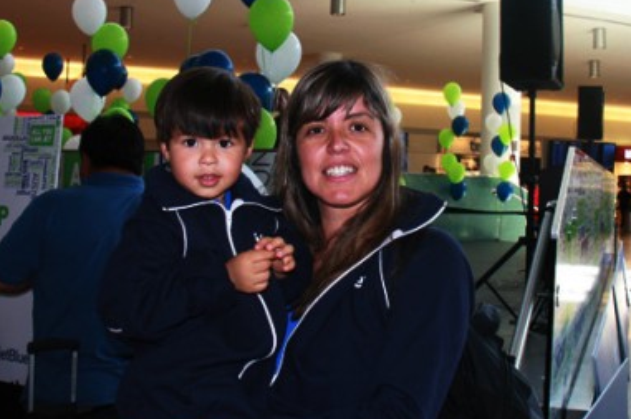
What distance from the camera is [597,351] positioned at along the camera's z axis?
89.9 inches

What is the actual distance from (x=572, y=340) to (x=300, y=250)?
1238 millimetres

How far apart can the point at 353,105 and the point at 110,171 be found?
4.42 ft

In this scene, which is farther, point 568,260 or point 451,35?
point 451,35

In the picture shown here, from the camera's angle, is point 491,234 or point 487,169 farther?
point 491,234

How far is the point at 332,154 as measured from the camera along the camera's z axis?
119 cm

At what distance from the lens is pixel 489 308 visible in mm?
1516

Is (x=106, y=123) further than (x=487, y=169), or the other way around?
(x=487, y=169)

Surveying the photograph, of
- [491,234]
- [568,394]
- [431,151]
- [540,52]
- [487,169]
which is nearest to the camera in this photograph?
[568,394]

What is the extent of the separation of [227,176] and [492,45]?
9999mm

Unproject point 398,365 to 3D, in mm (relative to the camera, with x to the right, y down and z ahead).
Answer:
(107, 200, 1046)

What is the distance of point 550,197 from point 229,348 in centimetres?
266

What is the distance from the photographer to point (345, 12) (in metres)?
11.4

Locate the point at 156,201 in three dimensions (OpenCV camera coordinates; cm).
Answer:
(-25, -1, 126)

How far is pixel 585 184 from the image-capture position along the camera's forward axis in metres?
2.27

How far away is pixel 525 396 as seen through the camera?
4.30 feet

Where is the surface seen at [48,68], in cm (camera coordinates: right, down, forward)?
(-249, -132, 750)

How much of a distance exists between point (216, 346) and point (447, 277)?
343mm

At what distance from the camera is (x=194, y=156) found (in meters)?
1.31

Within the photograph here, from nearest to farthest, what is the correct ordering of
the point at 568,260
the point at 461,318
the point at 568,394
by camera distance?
the point at 461,318
the point at 568,260
the point at 568,394

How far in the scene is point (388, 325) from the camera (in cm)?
108

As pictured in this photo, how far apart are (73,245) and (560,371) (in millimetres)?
1351

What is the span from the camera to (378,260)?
3.66 ft
